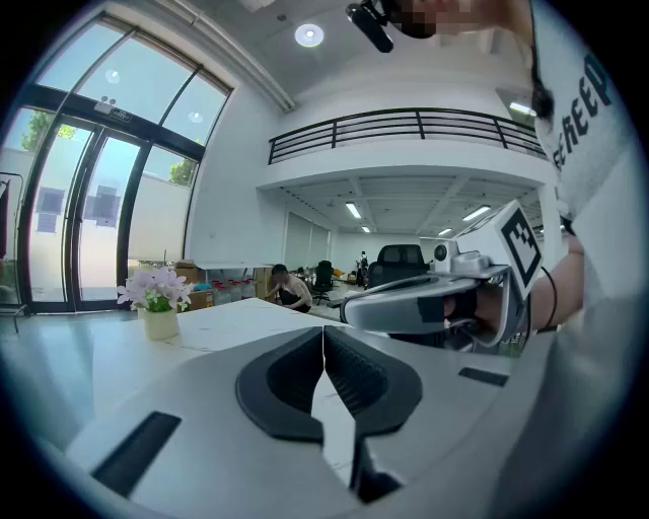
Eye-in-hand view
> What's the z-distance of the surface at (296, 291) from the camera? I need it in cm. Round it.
Depth: 210 cm.
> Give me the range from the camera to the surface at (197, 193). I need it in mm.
Around 1837 mm.
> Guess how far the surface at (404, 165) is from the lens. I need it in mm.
Close to 1816 mm.
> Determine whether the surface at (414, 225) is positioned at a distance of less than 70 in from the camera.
nope
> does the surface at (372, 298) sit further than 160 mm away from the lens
nope
